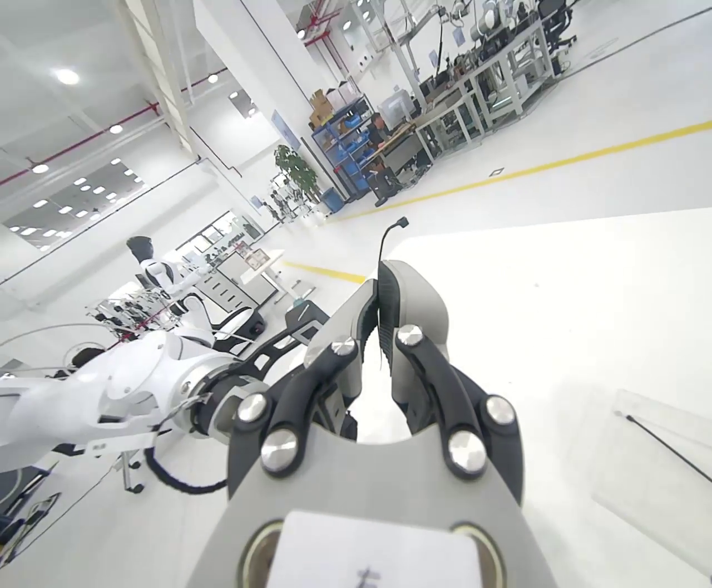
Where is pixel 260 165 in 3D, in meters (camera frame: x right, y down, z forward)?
(-2.958, -2.779, 6.240)

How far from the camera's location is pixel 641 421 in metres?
0.24

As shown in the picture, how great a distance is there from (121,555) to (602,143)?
170.25 inches

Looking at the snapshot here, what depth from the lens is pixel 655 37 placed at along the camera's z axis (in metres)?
2.63

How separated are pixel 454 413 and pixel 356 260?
292.5 cm

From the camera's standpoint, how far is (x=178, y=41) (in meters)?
4.70

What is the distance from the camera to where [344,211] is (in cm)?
523.0

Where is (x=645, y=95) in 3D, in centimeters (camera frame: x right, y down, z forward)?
(217.2, -145.5, 199.7)

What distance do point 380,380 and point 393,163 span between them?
4.16 metres

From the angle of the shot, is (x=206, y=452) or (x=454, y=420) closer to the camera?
(x=454, y=420)

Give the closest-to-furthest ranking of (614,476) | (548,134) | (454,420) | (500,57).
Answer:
(454,420), (614,476), (548,134), (500,57)

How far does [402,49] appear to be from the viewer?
3851 millimetres

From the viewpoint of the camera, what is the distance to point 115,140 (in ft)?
18.64

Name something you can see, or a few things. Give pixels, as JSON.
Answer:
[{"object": "zip tie", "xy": [402, 222]}]

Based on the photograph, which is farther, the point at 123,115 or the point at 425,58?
the point at 123,115

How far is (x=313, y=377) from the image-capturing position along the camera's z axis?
0.07 meters

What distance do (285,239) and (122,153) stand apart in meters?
4.20

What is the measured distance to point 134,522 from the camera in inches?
66.73
